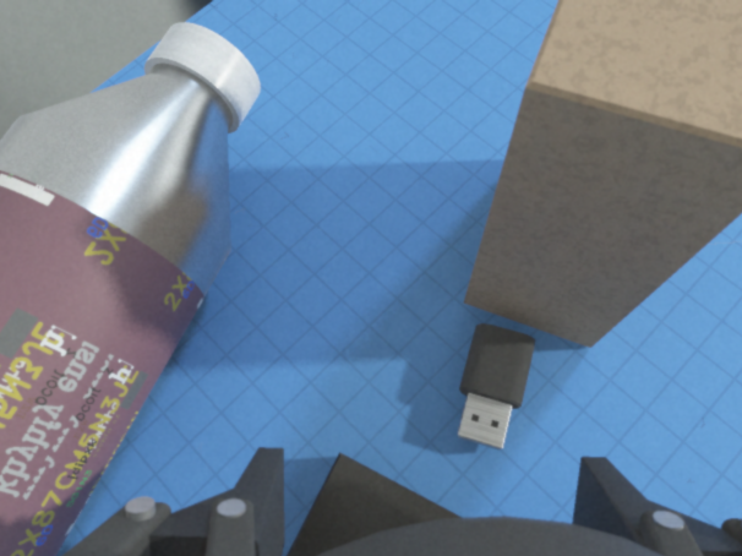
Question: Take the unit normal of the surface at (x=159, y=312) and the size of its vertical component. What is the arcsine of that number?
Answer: Approx. 13 degrees.

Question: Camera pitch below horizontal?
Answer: Approx. 68 degrees.

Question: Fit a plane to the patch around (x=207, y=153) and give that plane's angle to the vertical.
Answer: Approx. 22 degrees.

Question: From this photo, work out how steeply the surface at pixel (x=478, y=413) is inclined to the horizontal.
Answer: Approx. 0 degrees.

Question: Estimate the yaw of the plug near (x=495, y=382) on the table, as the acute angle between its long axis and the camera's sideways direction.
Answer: Approx. 73 degrees.

